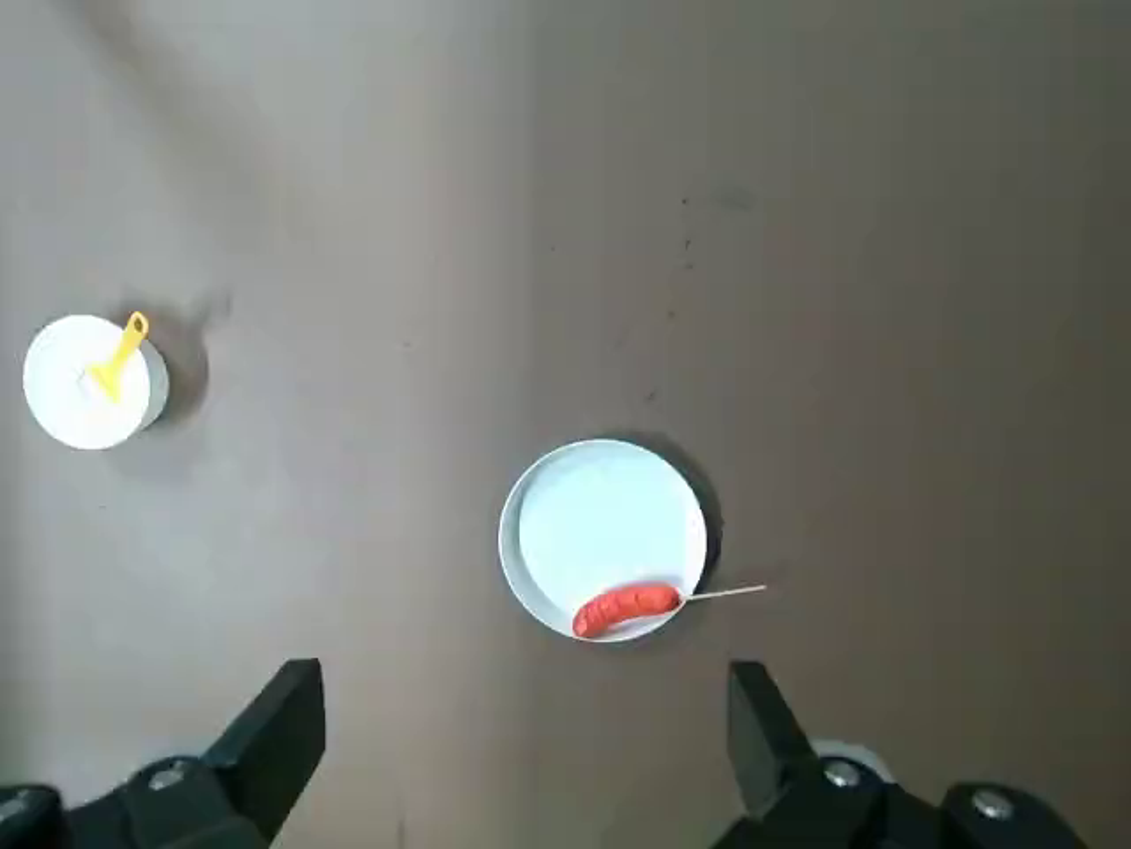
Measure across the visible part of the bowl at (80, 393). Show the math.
Actual span: about 12.4 cm
Edge pixels: (27, 352), (157, 417)
Span in pixels = sqrt((157 - 27)^2 + (417 - 352)^2) = 145 px
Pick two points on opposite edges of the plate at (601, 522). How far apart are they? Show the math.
Actual span: about 18.7 cm
Edge pixels: (497, 541), (705, 541)
Span in pixels = 705 - 497 = 208 px
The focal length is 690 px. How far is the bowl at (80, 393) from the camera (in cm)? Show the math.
Distance from the camera = focal length * actual span / span in pixels = 690 * 12.4 / 145 = 59.0 cm
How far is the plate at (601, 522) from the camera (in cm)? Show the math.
Distance from the camera = focal length * actual span / span in pixels = 690 * 18.7 / 208 = 62.0 cm
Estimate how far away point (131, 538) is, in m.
0.663
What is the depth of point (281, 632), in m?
0.660
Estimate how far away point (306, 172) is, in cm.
61.5
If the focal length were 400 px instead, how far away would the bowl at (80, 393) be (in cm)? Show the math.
Distance from the camera = focal length * actual span / span in pixels = 400 * 12.4 / 145 = 34.2 cm
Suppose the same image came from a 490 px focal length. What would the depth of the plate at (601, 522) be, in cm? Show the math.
Distance from the camera = focal length * actual span / span in pixels = 490 * 18.7 / 208 = 44.1 cm
